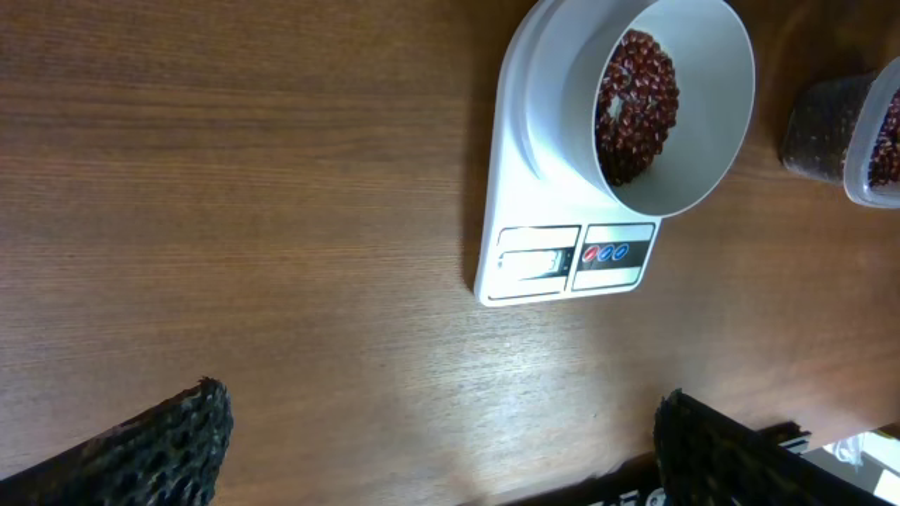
The TCP must translate sideways to align with the scale located at x=567, y=241, by 8 cm to the right.
The depth of the scale located at x=567, y=241 is 33 cm.
